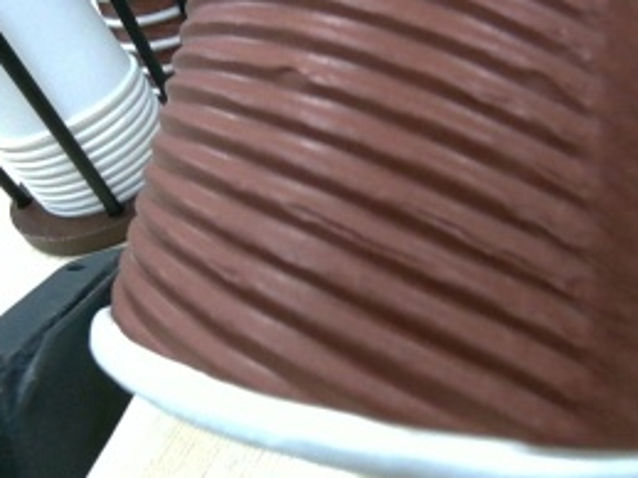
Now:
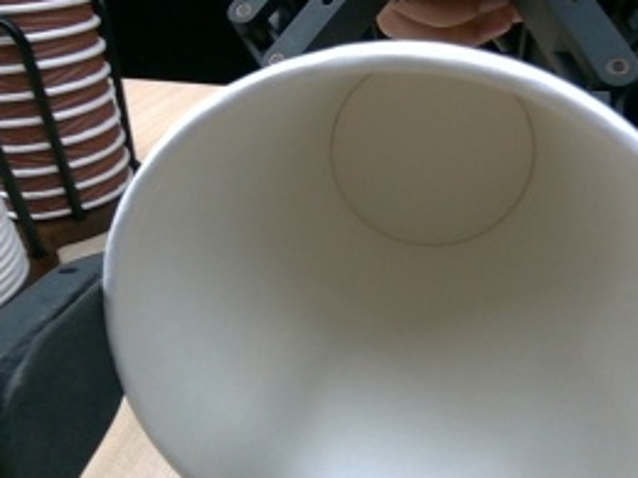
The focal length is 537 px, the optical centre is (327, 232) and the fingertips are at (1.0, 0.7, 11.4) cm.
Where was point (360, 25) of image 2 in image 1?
out of view
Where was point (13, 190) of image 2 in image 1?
[151, 61]
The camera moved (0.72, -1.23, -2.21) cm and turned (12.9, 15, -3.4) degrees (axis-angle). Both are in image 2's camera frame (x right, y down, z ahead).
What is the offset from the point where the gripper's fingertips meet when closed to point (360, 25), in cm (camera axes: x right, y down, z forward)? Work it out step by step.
Same point in image 1: out of view, so can't triangulate
Depth ≈ 16.4 cm
Right of the camera = (x - centre x) × depth / focal length = (360 - 327) × 16.4 / 537 = 1.0 cm
Down from the camera = (y - centre y) × depth / focal length = (25 - 232) × 16.4 / 537 = -6.3 cm
From the fingertips = (right, down, depth) - fingertips = (1.0, -6.3, 16.4) - (1.0, 0.7, 11.4) = (0.0, -7.0, 5.0) cm
Between the fingers? no
